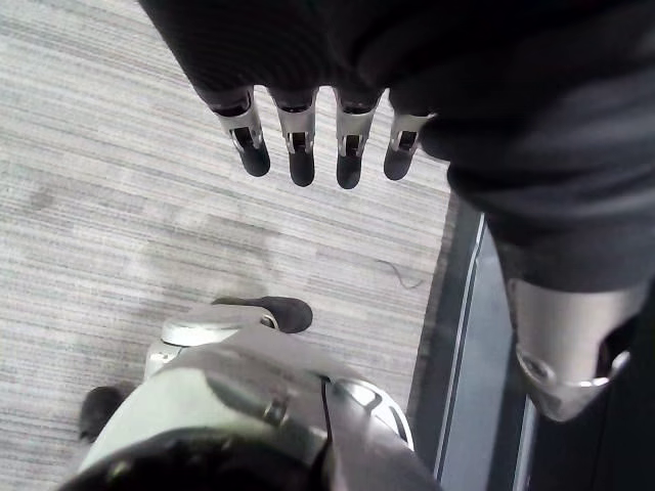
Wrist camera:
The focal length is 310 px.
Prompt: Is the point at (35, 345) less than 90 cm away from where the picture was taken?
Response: Yes.

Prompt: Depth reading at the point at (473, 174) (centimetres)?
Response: 6.6 cm.

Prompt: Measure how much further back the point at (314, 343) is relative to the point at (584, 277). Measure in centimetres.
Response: 51.2 cm.

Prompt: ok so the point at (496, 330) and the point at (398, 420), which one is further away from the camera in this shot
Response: The point at (496, 330).

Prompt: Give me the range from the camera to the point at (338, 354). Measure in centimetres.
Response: 58.5 cm.

